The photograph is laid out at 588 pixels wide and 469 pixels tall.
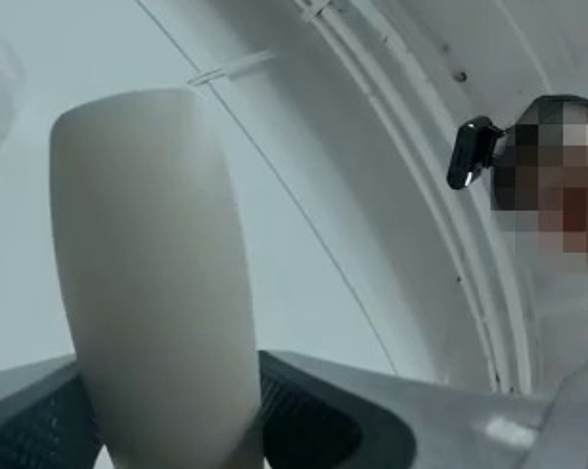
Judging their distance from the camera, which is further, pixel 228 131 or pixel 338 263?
pixel 338 263

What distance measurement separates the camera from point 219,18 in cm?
135.8

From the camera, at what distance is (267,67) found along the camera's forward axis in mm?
1524

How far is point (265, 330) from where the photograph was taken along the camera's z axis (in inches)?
41.80

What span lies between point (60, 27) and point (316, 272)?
1495mm

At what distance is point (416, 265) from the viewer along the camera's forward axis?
213.8 cm

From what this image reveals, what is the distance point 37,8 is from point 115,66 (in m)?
0.443

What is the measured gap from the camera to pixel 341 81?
1958mm

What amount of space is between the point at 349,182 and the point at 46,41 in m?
1.658

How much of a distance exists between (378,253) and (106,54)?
5.599 ft

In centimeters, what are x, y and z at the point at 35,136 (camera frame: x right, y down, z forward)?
(-74.2, -29.5, 59.0)

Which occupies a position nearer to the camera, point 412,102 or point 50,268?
point 50,268

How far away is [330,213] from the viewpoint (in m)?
1.525

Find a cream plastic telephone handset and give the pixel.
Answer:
(150, 290)

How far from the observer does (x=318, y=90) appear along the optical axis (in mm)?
1865

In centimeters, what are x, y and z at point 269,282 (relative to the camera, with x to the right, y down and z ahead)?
(-8.9, 18.2, 112.1)

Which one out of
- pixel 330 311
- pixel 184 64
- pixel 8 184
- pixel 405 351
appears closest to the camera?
pixel 8 184

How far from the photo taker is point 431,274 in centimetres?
226.2
